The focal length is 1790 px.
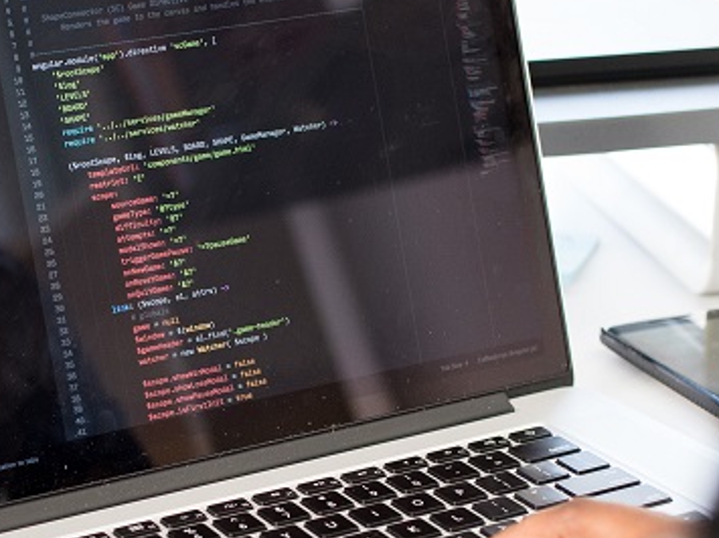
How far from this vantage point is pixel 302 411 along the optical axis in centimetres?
90

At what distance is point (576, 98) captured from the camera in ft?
3.79

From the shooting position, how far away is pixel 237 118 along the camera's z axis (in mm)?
899

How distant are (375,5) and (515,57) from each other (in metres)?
0.09

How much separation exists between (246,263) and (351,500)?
13 cm

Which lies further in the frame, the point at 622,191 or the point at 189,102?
the point at 622,191

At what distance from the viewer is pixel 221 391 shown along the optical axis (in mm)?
885

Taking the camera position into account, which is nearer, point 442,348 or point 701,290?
point 442,348

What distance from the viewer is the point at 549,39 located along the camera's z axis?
1210 millimetres

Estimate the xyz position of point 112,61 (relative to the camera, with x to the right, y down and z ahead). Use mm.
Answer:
(-120, -101, 872)

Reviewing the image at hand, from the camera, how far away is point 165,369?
0.87 metres

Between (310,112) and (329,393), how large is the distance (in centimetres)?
14

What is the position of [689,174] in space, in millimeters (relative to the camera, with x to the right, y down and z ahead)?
(228, -64, 1301)

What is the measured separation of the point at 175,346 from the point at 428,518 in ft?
0.50

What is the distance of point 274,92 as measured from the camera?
910mm

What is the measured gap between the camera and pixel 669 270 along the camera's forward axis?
1193 millimetres

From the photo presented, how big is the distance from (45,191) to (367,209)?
171mm

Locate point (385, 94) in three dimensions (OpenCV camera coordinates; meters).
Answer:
(0.01, -0.09, 0.94)

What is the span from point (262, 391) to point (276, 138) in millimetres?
127

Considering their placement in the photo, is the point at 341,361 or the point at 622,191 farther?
the point at 622,191

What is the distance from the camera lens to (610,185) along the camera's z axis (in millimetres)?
1304
